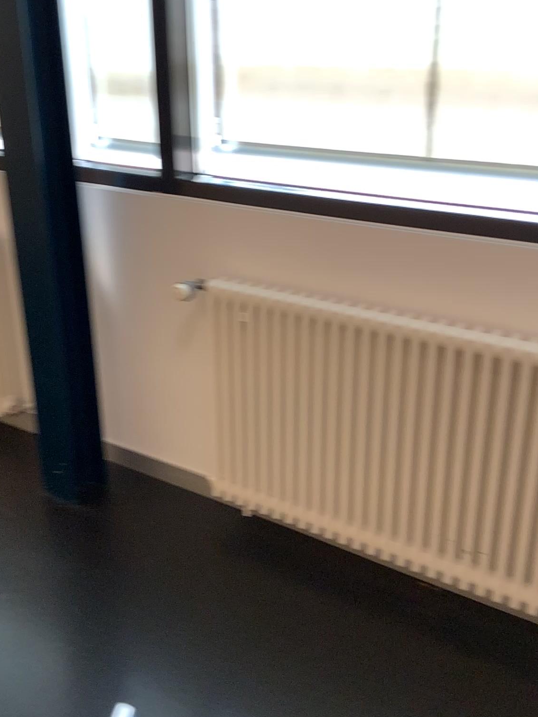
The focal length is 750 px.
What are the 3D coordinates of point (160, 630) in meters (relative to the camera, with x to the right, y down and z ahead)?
(-0.30, 0.74, 2.11)

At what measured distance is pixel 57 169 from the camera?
239cm

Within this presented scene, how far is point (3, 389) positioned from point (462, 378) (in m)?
1.75

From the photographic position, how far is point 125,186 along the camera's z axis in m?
2.35

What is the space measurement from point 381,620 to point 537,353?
2.92 ft

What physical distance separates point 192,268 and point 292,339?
0.42 metres

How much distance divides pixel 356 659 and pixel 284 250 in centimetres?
111

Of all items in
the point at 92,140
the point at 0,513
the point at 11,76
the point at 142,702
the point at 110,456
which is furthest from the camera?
the point at 110,456

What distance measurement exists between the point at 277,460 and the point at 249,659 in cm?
55

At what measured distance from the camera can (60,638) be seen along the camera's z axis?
6.84 feet

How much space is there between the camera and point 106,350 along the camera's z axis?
8.74 feet

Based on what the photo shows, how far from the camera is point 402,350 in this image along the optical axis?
1953 mm

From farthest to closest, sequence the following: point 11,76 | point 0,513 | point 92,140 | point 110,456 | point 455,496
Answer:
point 110,456 > point 0,513 > point 92,140 > point 11,76 > point 455,496

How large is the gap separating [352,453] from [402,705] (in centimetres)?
64

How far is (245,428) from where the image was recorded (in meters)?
2.30

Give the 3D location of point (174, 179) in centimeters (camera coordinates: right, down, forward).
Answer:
(-29, -55, 228)

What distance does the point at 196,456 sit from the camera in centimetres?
246

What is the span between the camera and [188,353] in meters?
2.33

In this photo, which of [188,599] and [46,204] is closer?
[188,599]

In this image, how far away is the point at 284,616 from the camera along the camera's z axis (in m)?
2.16

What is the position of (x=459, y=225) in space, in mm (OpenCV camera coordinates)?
(478, -334, 1877)

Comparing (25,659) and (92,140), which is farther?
(92,140)
